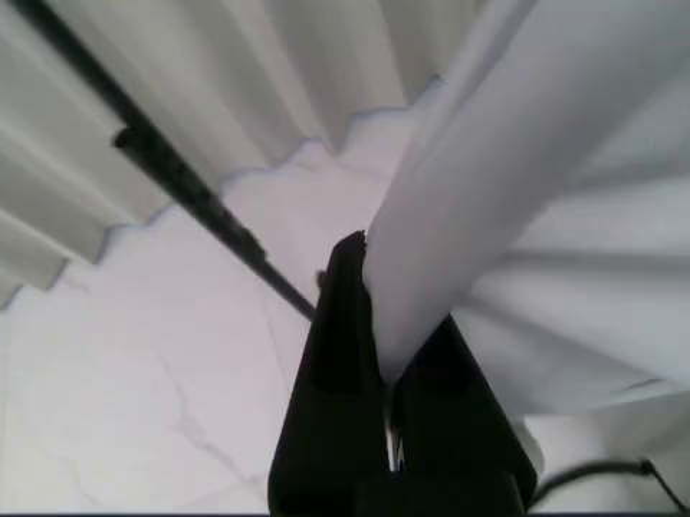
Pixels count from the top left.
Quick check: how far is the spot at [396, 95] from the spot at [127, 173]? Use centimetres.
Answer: About 76.0 centimetres apart.
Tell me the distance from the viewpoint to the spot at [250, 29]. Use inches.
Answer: 39.8 inches or so.
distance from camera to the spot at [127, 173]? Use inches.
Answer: Close to 47.8 inches.
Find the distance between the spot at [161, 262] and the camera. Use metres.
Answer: About 1.335 metres.
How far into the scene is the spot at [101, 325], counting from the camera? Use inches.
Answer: Roughly 50.8 inches.
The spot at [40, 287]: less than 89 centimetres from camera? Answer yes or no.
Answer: No.
